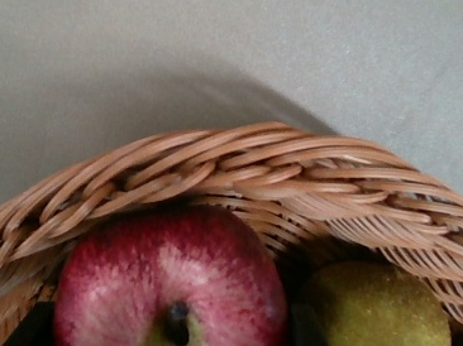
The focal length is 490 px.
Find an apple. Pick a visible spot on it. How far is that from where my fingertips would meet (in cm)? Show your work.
Where the fingertips would meet: pixel (173, 340), depth ≈ 16.4 cm
Apple: pixel (170, 311), depth ≈ 13.5 cm
Ahead = object depth - fingertip depth = 13.5 - 16.4 = -2.9 cm
Right of the fingertips ≈ 0.1 cm
Down from the fingertips ≈ -1.9 cm
Straight-line distance = √(ahead² + right² + down²) = √((-2.9)² + 0.1² + (-1.9)²) = 3.5 cm
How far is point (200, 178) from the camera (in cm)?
13.6
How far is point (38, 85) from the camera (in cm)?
19.0
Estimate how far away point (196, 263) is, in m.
0.14
